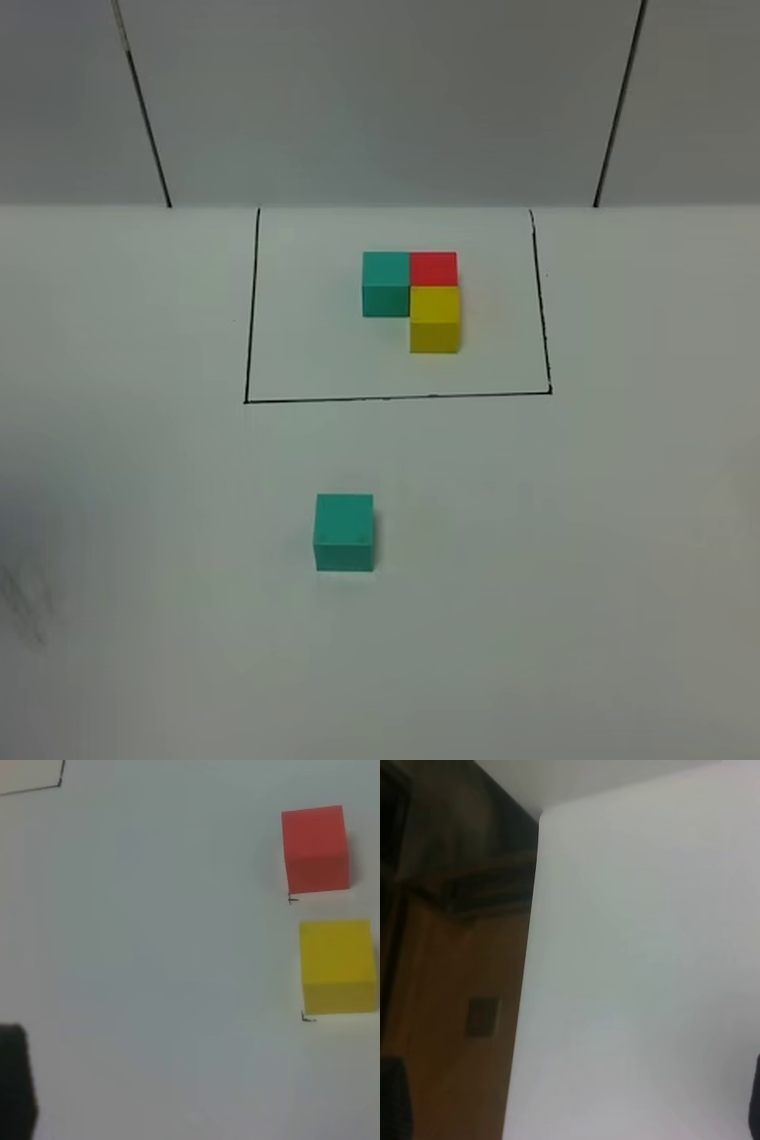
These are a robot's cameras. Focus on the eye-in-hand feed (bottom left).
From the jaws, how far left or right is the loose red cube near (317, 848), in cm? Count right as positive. 5.2
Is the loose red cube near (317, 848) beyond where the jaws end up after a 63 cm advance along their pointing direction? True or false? false
